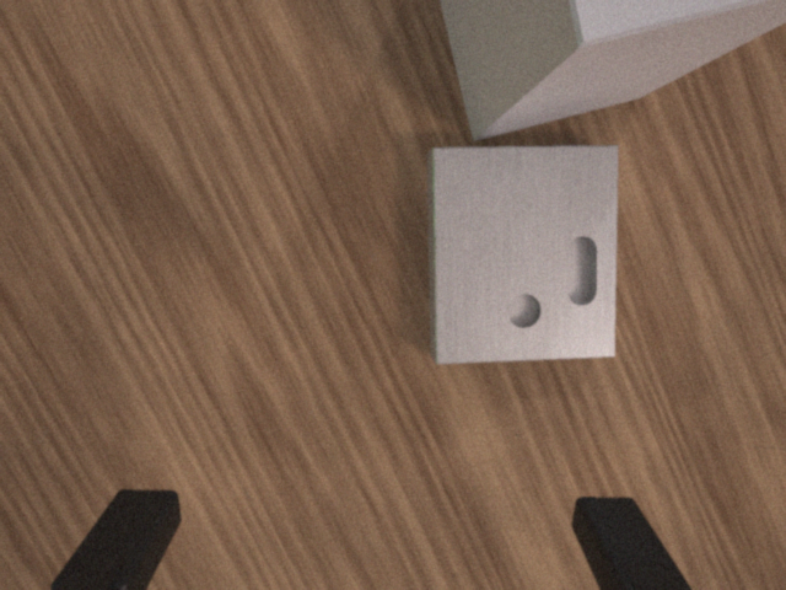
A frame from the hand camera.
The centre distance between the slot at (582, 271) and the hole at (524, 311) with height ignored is 24 mm.
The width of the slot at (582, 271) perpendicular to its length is 10 mm.
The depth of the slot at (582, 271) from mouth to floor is 5 mm.
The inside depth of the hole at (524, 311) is 5 mm.
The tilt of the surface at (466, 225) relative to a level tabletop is 0 degrees.
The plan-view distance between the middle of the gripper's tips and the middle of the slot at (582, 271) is 82 mm.
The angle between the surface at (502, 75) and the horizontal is 90 degrees.
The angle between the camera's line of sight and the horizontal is 83 degrees.
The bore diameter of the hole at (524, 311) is 12 mm.
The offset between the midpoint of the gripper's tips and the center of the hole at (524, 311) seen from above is 58 mm.
